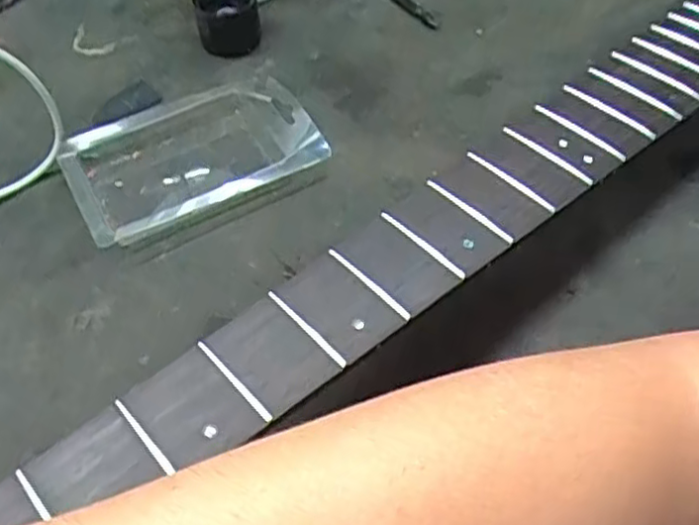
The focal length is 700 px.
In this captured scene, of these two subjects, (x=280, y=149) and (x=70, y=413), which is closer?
(x=70, y=413)

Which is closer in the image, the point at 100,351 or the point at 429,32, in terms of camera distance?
the point at 100,351

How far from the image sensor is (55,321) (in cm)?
34.6

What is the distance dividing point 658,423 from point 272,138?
0.864 feet

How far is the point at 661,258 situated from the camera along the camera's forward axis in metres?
0.361

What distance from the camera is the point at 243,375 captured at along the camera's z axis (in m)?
0.263

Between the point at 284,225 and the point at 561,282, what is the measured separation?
5.76 inches

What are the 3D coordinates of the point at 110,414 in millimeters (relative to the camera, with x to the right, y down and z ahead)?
(-89, 56, 252)

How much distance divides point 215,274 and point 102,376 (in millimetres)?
75

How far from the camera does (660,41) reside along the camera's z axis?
399mm

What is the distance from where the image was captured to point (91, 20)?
483mm

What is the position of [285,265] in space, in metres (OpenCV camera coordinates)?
(-0.034, 0.002, 0.363)

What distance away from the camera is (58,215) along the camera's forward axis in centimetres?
38.0

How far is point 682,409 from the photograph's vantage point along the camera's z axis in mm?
219

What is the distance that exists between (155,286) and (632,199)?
247 mm

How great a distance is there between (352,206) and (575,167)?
11.6 centimetres

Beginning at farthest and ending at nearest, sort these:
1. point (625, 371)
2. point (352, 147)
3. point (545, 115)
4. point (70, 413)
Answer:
point (352, 147) > point (545, 115) > point (70, 413) > point (625, 371)

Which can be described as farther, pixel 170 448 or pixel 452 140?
pixel 452 140

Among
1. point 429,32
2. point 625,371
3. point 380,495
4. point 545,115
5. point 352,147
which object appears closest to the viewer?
point 380,495

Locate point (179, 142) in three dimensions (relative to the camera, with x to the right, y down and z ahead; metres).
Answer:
(-0.102, -0.072, 0.417)

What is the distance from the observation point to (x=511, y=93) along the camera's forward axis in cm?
42.9

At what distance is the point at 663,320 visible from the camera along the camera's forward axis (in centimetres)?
35.0

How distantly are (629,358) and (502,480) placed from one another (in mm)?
68
